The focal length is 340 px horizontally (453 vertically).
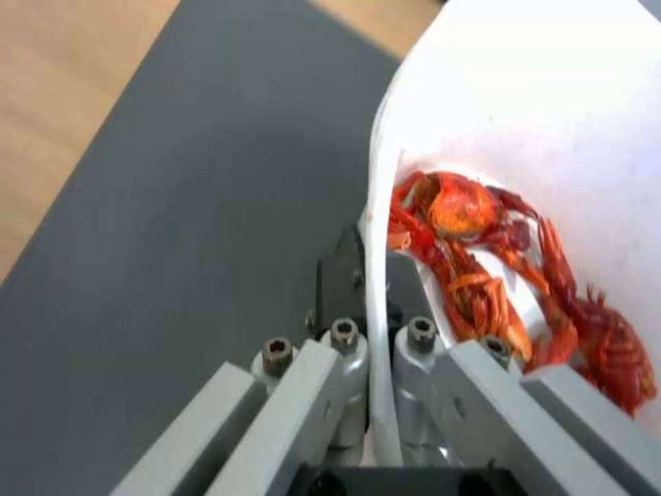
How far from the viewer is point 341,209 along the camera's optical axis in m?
0.30

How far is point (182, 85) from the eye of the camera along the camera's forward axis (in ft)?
0.92

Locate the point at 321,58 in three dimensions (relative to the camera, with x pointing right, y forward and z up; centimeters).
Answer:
(-0.9, 35.7, 15.3)

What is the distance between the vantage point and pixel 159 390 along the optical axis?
0.662 ft

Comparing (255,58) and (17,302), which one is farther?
(255,58)

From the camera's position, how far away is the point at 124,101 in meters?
0.26

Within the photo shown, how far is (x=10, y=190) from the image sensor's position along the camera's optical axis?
212 millimetres

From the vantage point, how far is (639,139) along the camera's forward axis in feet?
0.63

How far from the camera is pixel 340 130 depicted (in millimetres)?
330

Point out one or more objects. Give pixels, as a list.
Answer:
- shells (509, 275)

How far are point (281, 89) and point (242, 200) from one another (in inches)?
4.13

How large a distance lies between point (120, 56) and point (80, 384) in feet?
0.66

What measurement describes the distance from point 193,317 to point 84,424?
7.2 cm

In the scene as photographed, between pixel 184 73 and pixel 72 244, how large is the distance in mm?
141

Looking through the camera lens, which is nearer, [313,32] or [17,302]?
[17,302]

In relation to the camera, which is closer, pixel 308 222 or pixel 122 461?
pixel 122 461

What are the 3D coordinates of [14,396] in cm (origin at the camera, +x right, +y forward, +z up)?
(-17.0, 17.7, -6.0)

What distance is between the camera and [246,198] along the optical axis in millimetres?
268
